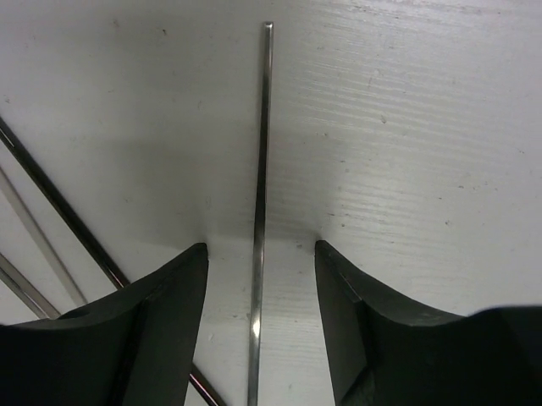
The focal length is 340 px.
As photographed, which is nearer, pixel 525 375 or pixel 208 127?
pixel 525 375

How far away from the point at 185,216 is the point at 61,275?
74 mm

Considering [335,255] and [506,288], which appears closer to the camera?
[335,255]

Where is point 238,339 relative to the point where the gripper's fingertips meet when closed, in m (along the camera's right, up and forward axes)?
(-0.014, -0.054, 0.033)

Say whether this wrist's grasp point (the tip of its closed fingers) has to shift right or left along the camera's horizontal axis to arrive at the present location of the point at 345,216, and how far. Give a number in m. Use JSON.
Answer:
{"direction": "right", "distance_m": 0.036}

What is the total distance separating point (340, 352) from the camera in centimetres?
9.7

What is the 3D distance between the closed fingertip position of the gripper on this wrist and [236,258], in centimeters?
1.3

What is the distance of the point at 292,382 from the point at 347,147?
0.495 feet

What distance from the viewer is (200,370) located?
19.7 centimetres

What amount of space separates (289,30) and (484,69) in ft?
0.22

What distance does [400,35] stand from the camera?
0.11 meters

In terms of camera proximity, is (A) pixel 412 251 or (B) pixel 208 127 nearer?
(B) pixel 208 127

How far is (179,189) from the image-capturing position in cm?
13.6

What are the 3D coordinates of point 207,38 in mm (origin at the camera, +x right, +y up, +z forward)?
(-21, 54, 108)

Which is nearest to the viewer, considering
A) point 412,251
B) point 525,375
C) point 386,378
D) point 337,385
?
point 525,375

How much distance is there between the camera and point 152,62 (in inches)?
4.41

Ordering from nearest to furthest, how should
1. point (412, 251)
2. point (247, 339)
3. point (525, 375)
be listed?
point (525, 375) → point (412, 251) → point (247, 339)

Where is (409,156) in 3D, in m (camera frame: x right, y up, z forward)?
(0.053, 0.019, 0.128)

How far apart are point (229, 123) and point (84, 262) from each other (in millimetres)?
99

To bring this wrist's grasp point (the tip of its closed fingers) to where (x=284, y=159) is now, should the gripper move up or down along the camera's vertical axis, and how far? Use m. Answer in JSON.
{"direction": "up", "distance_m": 0.037}

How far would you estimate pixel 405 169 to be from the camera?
0.429ft

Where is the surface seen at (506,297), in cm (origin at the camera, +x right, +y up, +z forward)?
(11.6, -4.6, 16.5)

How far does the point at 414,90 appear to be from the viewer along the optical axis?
116mm

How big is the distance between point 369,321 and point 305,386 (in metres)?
0.16

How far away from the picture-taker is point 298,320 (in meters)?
0.17

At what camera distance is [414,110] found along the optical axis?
119 millimetres

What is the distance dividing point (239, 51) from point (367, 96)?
0.05 m
